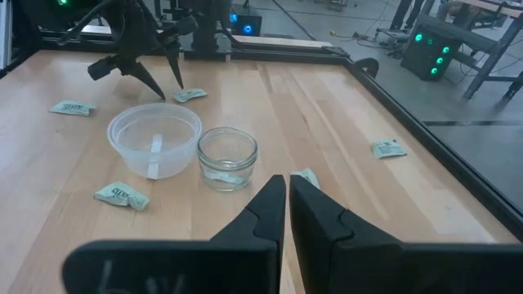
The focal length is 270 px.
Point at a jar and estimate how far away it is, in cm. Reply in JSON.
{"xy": [227, 146], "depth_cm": 33.9}
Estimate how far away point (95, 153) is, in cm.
34.2
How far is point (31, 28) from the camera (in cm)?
53.3
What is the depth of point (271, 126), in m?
0.439
